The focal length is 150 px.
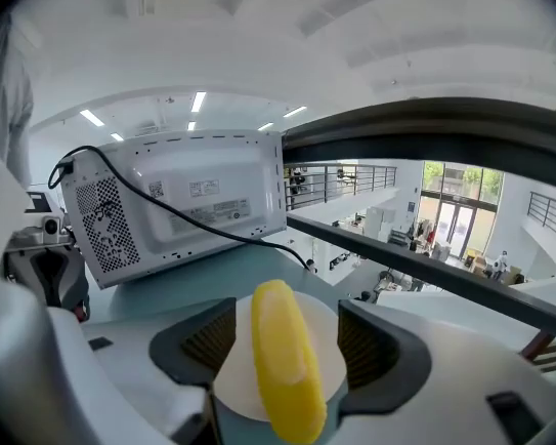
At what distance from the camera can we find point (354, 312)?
0.216 feet

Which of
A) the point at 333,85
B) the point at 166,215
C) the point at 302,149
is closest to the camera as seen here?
the point at 166,215

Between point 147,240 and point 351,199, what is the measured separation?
4.393 metres

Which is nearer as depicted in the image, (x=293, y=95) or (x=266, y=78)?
(x=266, y=78)

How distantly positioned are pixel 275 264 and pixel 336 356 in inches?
7.37

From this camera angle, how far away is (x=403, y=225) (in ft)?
17.084

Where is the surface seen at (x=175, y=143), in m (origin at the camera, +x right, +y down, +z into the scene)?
(-0.165, -0.126, 0.208)

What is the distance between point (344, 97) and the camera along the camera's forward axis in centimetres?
266.1

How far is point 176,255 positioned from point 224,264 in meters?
0.089

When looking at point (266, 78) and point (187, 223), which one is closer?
point (187, 223)

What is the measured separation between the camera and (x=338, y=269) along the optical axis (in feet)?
12.685

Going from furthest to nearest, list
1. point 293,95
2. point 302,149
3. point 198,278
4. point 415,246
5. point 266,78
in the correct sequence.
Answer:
1. point 415,246
2. point 293,95
3. point 266,78
4. point 302,149
5. point 198,278

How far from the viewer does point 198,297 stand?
0.687ft

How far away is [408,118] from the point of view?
0.122m

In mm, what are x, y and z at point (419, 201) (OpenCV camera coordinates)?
(5445, -805, 4636)

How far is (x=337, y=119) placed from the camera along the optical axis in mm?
204

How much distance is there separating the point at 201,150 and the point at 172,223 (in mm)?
128

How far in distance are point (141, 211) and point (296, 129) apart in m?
0.318

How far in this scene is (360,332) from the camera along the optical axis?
0.194 ft

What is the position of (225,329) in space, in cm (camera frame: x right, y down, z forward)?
(-2.9, 5.9, 7.4)

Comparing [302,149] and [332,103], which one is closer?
[302,149]

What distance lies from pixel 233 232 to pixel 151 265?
164 millimetres

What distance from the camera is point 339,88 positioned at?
251.1 cm
